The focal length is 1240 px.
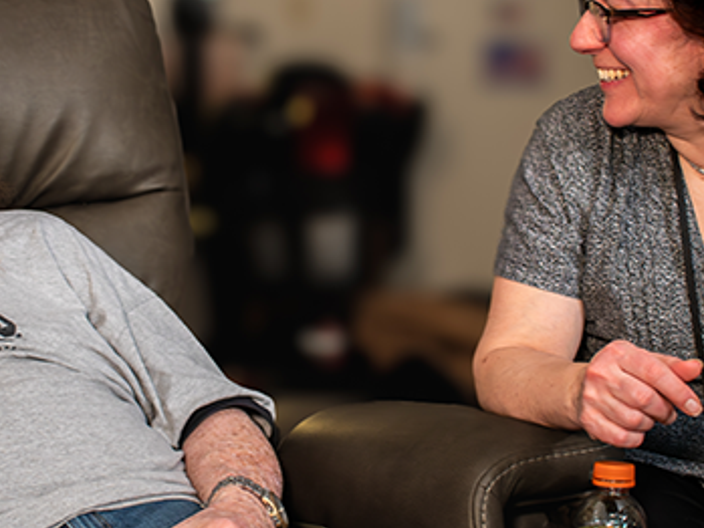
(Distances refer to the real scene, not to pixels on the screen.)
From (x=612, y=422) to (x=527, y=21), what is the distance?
338cm

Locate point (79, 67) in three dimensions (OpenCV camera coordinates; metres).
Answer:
(-0.36, -0.26, 1.60)

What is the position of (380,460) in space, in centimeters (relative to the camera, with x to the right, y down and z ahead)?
(3, 21, 134)

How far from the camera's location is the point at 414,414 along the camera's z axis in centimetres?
141

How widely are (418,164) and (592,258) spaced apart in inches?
117

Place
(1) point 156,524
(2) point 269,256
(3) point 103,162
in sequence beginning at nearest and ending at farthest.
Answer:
(1) point 156,524 → (3) point 103,162 → (2) point 269,256

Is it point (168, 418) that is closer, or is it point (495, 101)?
point (168, 418)

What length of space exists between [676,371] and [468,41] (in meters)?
3.34

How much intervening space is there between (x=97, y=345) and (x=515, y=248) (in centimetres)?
50

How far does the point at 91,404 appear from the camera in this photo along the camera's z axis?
51.9 inches

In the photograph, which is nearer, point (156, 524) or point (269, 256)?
point (156, 524)

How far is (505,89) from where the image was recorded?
4.47 metres

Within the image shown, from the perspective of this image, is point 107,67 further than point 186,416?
Yes

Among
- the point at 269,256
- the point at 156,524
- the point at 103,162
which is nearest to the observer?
the point at 156,524

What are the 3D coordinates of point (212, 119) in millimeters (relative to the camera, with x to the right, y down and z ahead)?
(-477, -494, 4200)

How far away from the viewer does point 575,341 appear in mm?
1476

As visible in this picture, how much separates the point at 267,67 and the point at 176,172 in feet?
8.82

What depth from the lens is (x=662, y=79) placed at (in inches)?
53.8

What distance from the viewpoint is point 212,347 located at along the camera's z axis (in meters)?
4.08

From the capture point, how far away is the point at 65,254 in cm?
146

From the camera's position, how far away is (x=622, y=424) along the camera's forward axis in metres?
1.26

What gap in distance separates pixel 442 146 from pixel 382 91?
294 millimetres

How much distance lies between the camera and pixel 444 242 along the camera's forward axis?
439 cm
